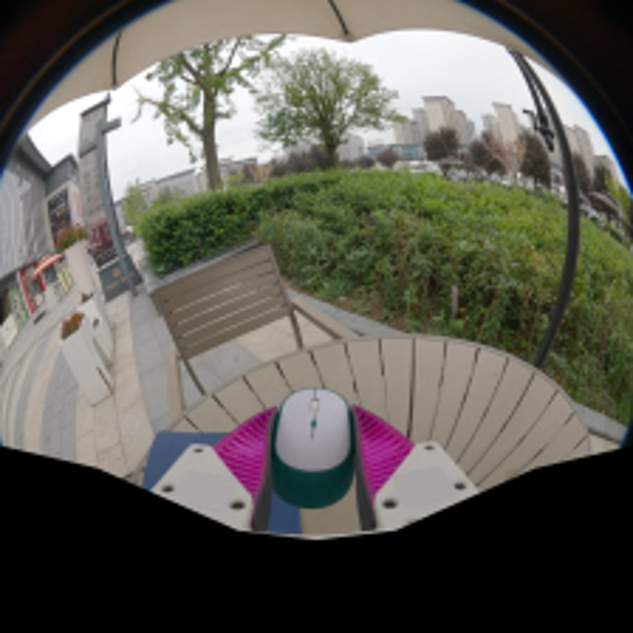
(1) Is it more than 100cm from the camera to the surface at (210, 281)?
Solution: nope
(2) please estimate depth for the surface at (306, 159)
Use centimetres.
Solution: 515.8
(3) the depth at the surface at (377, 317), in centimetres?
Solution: 183.8
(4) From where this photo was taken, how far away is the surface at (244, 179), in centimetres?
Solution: 471.7
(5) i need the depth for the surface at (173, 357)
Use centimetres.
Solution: 76.1
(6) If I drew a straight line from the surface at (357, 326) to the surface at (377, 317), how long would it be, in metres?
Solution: 0.223
